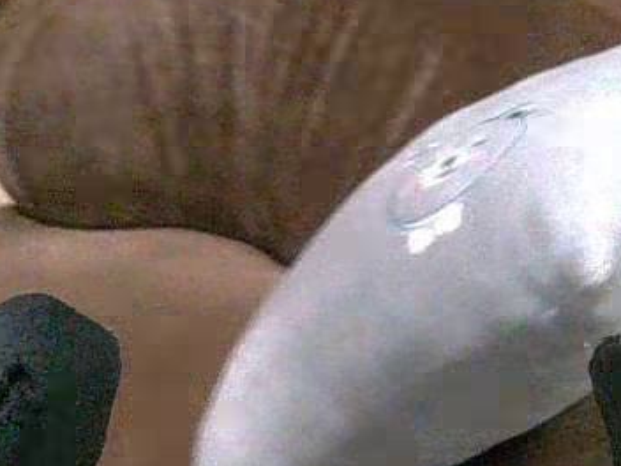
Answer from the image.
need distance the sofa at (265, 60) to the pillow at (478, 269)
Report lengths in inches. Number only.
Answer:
20.0
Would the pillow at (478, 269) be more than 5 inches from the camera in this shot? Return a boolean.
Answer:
True
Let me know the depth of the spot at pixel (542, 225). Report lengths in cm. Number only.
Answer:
25.2
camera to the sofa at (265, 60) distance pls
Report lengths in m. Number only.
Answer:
0.732
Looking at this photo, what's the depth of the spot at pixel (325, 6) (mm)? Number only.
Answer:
702
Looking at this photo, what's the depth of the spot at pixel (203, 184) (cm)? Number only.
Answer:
79.6
